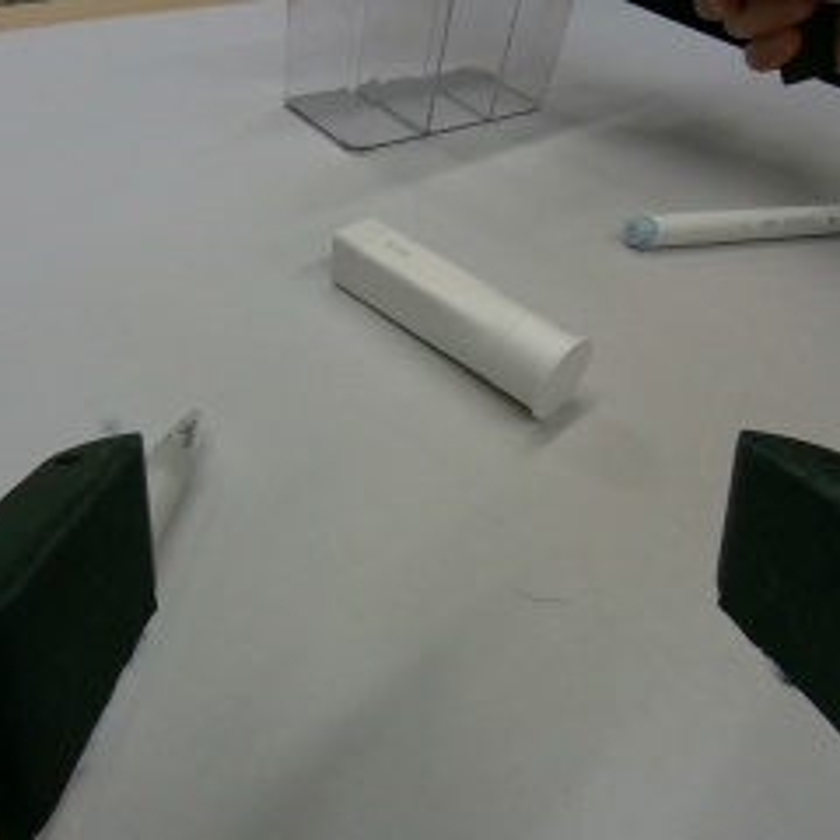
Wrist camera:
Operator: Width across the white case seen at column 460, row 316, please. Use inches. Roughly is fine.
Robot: approx. 1 in
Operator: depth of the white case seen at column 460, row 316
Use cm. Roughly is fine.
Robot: approx. 23 cm
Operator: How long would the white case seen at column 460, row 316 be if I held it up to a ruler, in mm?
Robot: approx. 92 mm
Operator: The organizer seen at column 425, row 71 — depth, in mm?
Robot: approx. 333 mm
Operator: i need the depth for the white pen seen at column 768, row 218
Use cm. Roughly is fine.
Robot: approx. 32 cm
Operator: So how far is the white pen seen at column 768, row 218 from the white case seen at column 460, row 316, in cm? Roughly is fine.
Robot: approx. 17 cm
